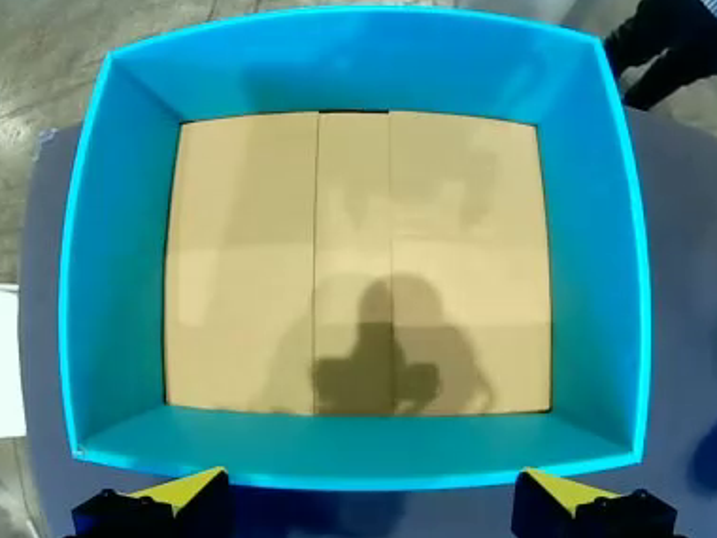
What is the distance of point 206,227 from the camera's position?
350 millimetres

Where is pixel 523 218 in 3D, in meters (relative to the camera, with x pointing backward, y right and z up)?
(-0.342, 0.149, 0.050)

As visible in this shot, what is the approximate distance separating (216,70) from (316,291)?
0.209 meters

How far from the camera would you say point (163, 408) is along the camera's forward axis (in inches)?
12.36

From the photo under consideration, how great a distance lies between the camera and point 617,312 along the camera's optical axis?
0.222 m

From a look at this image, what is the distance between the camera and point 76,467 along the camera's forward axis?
0.327 m

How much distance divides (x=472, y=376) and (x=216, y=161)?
1.011 feet

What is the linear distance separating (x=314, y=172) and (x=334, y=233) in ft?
0.197

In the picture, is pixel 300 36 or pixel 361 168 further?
pixel 361 168

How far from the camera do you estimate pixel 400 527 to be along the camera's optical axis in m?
0.310

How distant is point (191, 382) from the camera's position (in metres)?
0.331

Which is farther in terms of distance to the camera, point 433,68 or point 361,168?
point 361,168

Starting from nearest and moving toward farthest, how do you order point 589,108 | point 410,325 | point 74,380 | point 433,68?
point 74,380 < point 589,108 < point 433,68 < point 410,325

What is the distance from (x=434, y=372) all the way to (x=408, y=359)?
2.6 centimetres

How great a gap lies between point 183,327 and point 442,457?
0.823 ft

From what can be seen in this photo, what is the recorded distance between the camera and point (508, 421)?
0.291 meters

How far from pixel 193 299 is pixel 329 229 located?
138 mm

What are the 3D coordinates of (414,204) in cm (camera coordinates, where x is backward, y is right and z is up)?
(-34.7, 4.8, 5.7)

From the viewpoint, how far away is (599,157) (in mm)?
241

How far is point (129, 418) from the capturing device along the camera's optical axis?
0.266 meters

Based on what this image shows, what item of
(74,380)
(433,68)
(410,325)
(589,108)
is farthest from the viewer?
(410,325)

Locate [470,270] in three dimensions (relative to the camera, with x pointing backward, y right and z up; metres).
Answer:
(-0.337, 0.097, 0.000)
